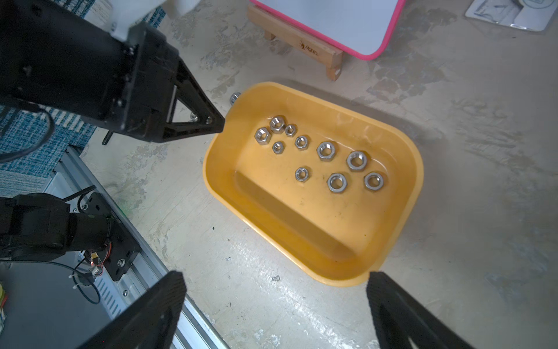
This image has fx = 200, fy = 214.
* **the nut at pixel (262, 136) left/right of gripper:** Left.
* **the nut at pixel (262, 136) forward offset from the fingertips along the tool axis:** 259 millimeters.
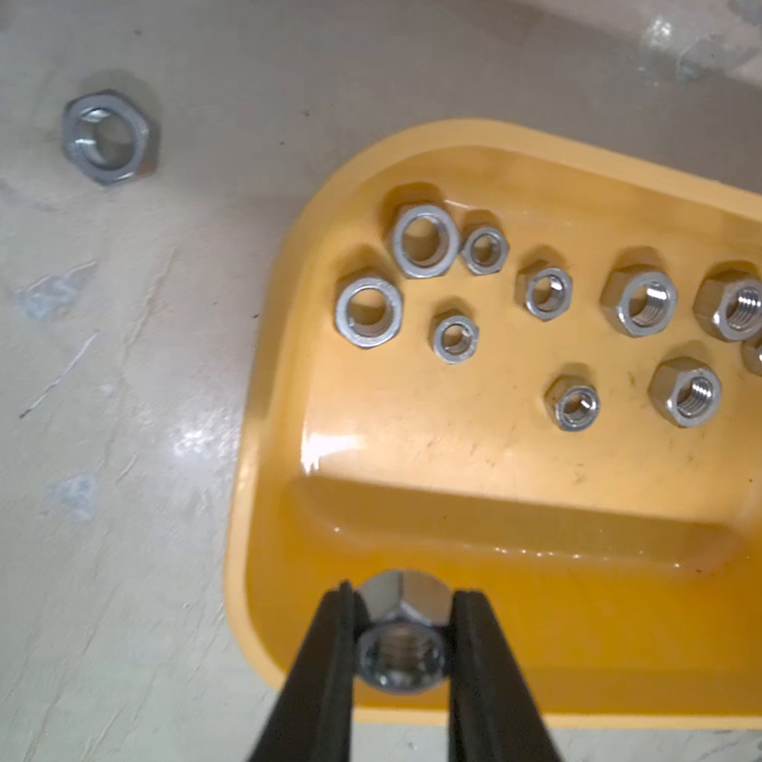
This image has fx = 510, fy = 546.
* **the hex nut at pixel (637, 297) left/right of gripper:** Right.
* **the hex nut at pixel (637, 297) forward offset from the fingertips along the tool axis:** 121 millimeters.
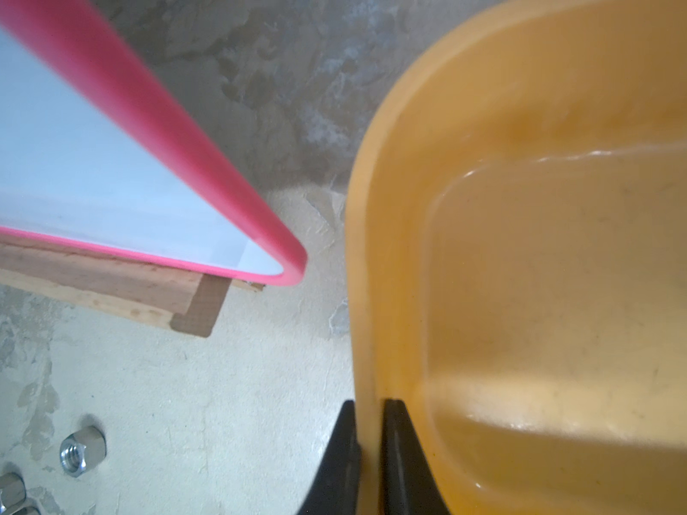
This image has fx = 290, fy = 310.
* **the nut at pixel (83, 446) left/right of gripper:** Left.
* **the nut at pixel (83, 446) forward offset from the fingertips along the tool axis:** 63 millimeters.
